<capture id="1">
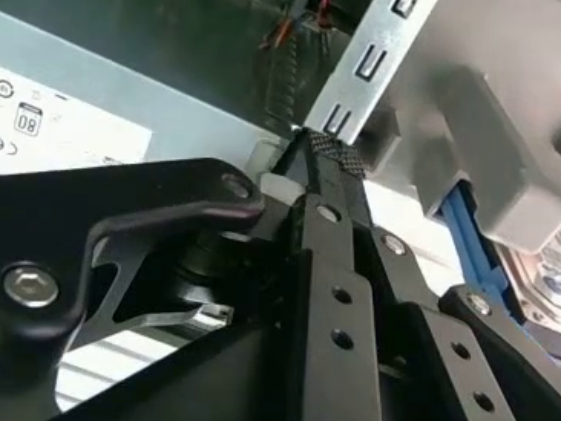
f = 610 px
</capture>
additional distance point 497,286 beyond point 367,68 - 9.7 centimetres
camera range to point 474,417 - 7.9 centimetres
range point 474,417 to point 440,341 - 1.6 centimetres
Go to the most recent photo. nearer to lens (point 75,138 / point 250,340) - Point 250,340
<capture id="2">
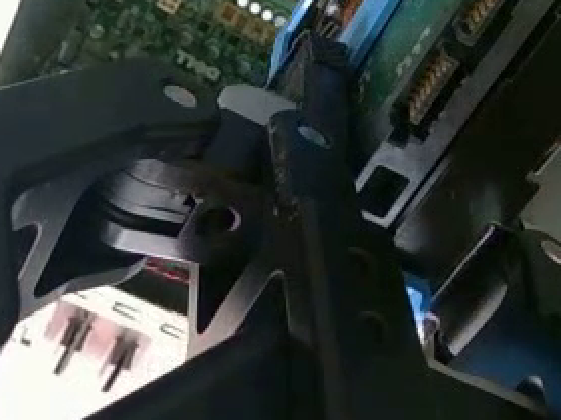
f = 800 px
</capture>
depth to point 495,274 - 12.3 centimetres
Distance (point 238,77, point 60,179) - 36.4 centimetres
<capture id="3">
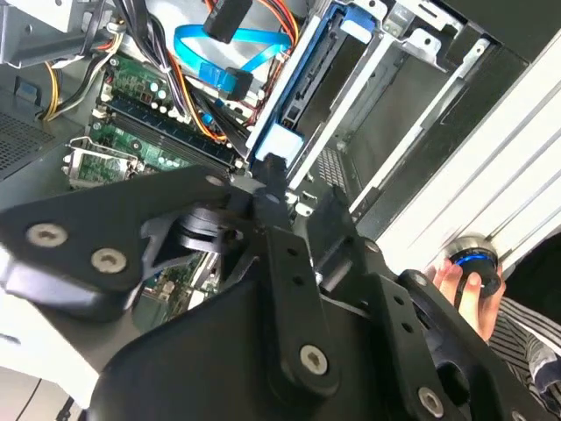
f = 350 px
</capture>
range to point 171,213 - 8.8 centimetres
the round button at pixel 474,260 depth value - 41.8 centimetres
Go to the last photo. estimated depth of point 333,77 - 20.0 centimetres
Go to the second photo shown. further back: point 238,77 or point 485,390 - Point 238,77
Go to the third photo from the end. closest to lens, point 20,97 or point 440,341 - Point 440,341
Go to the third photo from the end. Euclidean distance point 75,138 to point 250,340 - 15.5 centimetres
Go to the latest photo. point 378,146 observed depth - 29.3 centimetres
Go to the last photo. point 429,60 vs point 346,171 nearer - Point 429,60
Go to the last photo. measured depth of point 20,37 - 20.4 centimetres
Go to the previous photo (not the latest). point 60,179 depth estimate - 9.1 centimetres
